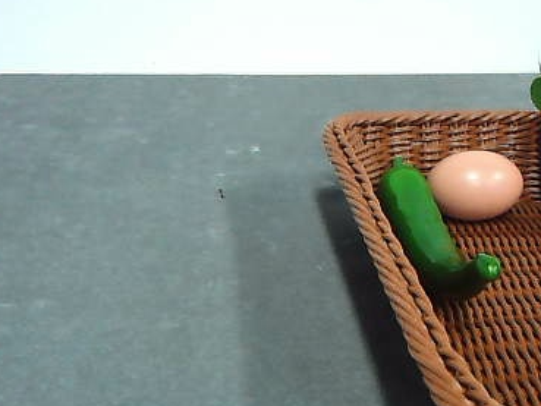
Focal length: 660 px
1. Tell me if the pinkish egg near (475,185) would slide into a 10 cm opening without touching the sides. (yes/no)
Yes
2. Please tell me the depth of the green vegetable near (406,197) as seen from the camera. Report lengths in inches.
About 15.4 in.
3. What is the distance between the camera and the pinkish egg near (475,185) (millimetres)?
About 410 mm from the camera.
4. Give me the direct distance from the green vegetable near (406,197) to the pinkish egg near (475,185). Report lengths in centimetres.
roughly 5.0 cm
